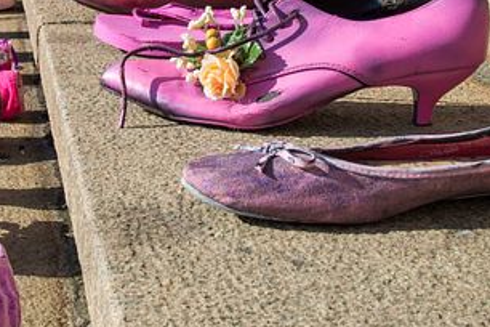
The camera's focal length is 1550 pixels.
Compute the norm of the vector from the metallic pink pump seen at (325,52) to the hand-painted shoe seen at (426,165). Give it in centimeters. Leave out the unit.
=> 13.1
